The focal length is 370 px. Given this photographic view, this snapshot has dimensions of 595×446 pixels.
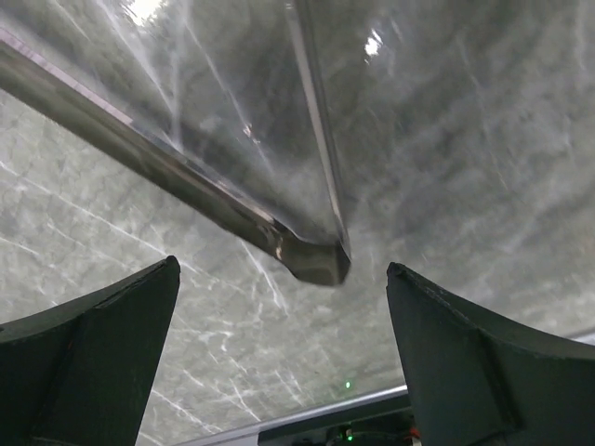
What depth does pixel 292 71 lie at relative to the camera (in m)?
0.11

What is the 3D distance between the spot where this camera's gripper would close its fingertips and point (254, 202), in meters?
0.03

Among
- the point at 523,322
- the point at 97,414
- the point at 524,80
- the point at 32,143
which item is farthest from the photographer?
the point at 523,322

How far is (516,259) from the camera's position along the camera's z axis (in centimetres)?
16.7

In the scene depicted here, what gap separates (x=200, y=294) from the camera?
0.20 meters

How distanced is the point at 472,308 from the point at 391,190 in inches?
2.39

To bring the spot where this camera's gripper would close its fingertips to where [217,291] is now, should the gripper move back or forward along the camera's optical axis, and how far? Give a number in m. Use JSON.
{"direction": "forward", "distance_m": 0.045}

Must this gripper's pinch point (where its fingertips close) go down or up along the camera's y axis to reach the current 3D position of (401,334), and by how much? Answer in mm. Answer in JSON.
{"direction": "down", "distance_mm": 21}

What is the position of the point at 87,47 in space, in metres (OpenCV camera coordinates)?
(-0.065, -0.056, 0.113)

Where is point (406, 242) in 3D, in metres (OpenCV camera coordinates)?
(0.049, 0.008, 0.163)

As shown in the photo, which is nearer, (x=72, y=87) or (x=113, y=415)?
(x=113, y=415)

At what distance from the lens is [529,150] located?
0.13 meters

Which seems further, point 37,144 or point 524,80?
point 37,144

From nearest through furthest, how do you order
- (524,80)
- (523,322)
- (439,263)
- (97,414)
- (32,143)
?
(97,414) → (524,80) → (32,143) → (439,263) → (523,322)

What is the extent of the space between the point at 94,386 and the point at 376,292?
0.14m

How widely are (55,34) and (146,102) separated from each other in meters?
0.03

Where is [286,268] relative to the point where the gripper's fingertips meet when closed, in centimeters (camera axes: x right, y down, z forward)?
(0.1, 0.4, 3.0)

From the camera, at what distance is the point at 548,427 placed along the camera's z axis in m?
0.06

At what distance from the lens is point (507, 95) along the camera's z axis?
0.380ft

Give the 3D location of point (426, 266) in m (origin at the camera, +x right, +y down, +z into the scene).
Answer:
(0.062, 0.019, 0.172)

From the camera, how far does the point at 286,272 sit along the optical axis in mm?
181

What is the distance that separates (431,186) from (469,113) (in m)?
0.03

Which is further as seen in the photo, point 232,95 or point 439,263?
point 439,263

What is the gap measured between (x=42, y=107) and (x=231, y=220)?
80 mm

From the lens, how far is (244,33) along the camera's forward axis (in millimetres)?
108

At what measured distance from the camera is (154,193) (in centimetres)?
15.1

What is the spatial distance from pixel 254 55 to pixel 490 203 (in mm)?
106
